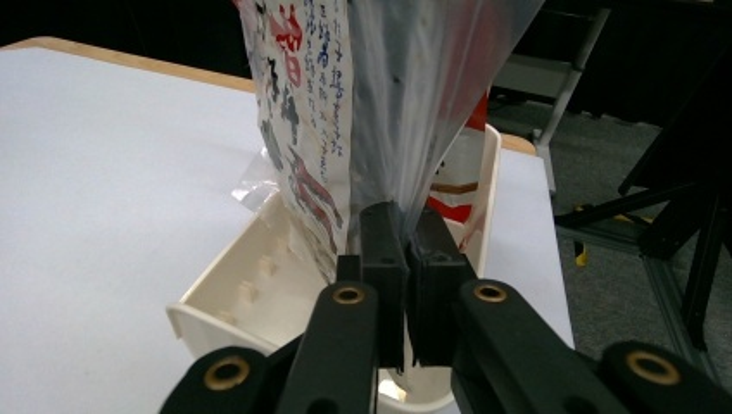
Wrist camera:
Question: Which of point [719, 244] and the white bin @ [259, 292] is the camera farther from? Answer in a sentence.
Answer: I'd go with point [719, 244].

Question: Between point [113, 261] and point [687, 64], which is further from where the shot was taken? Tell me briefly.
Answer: Point [687, 64], by depth.

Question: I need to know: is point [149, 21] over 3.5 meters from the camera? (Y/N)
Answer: N

